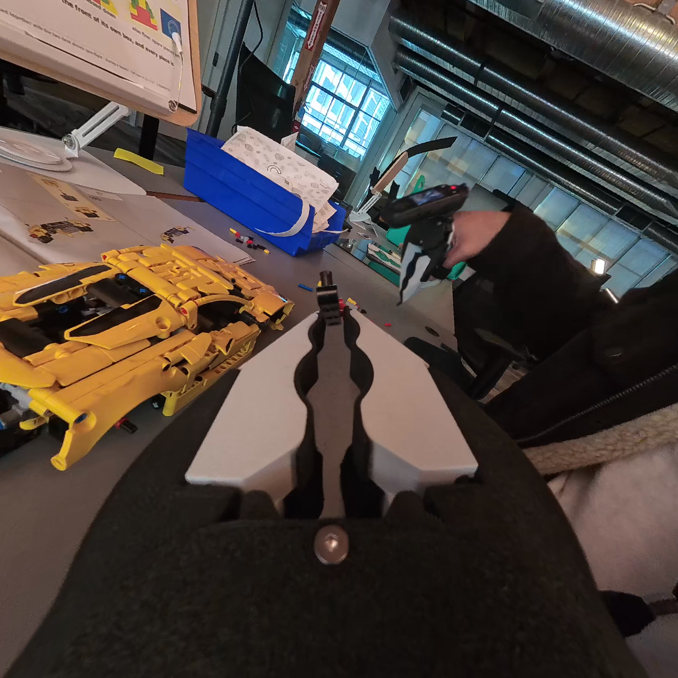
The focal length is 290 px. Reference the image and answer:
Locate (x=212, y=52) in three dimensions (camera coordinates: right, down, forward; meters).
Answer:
(-1.683, -3.824, 3.930)

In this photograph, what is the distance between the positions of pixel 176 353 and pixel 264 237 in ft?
1.457

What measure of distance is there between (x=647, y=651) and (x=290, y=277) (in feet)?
1.640

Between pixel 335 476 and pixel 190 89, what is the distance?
1.793ft

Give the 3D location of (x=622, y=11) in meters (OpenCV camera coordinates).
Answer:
(2.204, -2.544, 2.292)

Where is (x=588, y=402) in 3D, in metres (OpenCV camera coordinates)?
(0.247, 0.063, 0.291)

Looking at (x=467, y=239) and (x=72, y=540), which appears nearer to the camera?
(x=72, y=540)

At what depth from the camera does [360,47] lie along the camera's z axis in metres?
4.822

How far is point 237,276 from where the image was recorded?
0.310m

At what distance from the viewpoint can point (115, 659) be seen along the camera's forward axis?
0.038 metres

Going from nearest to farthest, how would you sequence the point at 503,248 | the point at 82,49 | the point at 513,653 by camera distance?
the point at 513,653 → the point at 82,49 → the point at 503,248

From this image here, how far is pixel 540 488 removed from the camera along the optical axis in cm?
6.2

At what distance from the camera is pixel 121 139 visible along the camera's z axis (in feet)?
8.942

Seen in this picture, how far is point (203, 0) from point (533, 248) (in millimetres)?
5314

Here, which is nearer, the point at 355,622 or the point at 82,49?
the point at 355,622

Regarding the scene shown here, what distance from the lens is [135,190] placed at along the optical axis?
45.4 cm

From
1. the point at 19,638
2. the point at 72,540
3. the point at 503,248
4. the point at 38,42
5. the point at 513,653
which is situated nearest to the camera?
the point at 513,653

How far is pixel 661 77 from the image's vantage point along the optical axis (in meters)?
2.406

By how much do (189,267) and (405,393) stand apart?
0.687 feet

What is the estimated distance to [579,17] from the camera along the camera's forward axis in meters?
2.397

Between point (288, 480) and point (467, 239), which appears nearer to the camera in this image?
point (288, 480)

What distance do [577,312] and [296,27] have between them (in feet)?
22.597

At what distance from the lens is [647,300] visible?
0.316m
